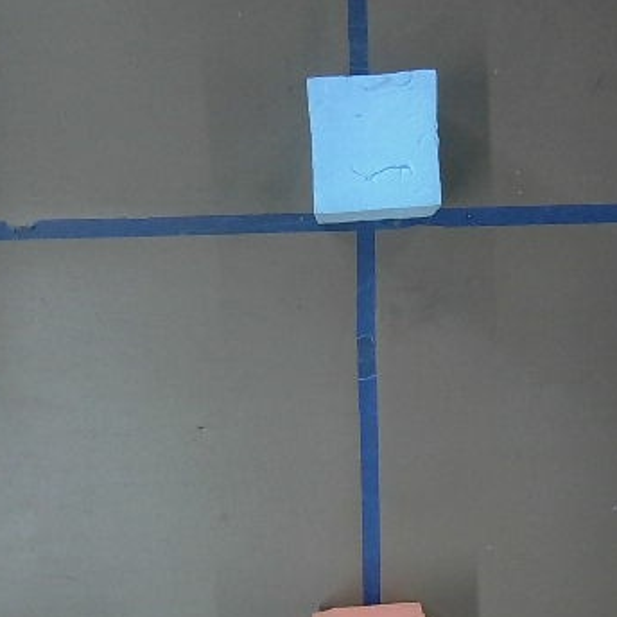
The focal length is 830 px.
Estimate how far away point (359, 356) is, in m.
0.453
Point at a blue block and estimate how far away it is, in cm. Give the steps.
Position in the image: (375, 121)
Endpoints: (370, 75), (379, 218)
Apparent size = √((379 - 370)² + (218 - 75)²) = 143 px
Physical size ≈ 6.3 cm
Distance = focal length × physical size / apparent size = 830 × 6.3 / 143 = 36.6 cm
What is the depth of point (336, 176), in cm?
38.2
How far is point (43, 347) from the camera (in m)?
0.451
